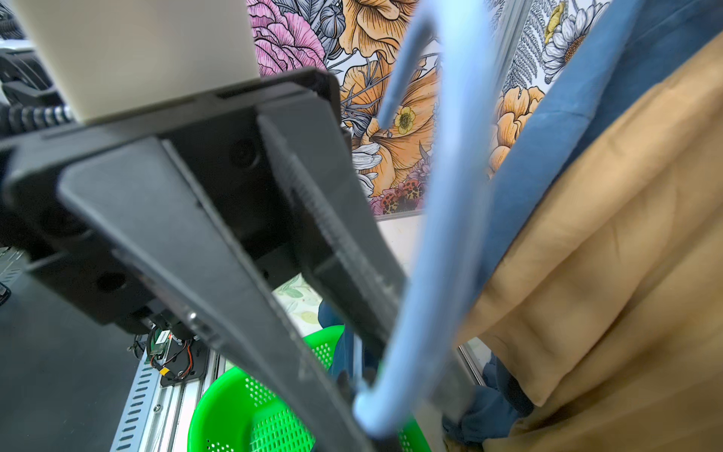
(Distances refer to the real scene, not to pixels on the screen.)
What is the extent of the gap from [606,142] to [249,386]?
1.477ft

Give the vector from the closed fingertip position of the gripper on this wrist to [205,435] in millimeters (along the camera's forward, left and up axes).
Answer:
(221, 189, -182)

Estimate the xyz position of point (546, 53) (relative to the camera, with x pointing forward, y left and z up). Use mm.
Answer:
(536, -406, 362)

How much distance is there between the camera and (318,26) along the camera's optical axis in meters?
0.510

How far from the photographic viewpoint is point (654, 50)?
0.345 feet

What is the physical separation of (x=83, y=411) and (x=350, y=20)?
2.640 feet

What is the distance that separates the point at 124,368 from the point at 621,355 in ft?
2.193

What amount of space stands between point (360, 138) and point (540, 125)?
59.4 centimetres

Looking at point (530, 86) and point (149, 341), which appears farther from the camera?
point (530, 86)

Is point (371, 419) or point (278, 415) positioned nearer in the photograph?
point (371, 419)

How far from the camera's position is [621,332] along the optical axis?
0.163m

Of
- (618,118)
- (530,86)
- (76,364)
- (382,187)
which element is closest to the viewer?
(618,118)

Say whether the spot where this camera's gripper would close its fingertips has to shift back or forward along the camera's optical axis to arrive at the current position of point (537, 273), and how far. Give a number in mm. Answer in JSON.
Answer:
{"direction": "forward", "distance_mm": 57}

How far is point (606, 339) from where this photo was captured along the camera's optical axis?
17.0 cm

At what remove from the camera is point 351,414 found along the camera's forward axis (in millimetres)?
63

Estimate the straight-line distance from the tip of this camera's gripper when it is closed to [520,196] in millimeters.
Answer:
121

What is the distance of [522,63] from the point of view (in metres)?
0.590

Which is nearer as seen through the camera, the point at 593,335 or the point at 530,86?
the point at 593,335

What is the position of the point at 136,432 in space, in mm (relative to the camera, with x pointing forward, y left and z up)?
(386, 335, -280)

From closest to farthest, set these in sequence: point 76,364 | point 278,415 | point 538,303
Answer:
point 538,303, point 278,415, point 76,364

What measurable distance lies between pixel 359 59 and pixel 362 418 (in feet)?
2.130

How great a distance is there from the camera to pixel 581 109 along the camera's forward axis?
0.113 m

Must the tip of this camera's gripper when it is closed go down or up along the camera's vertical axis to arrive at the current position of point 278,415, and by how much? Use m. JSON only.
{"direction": "down", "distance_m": 0.215}

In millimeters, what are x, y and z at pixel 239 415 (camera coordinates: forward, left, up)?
(377, 173, -249)

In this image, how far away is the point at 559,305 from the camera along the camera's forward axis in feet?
0.555

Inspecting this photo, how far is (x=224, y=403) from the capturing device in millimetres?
353

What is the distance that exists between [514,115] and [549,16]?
0.178 meters
